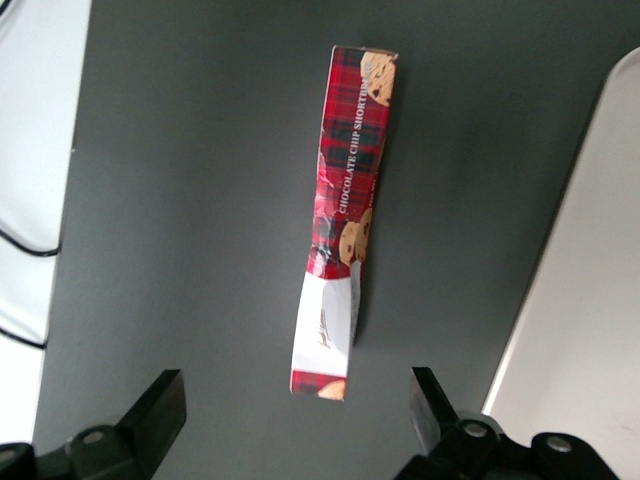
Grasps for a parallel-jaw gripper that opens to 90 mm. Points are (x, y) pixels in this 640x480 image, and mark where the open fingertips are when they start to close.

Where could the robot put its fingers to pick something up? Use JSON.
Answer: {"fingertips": [[298, 223], [381, 234]]}

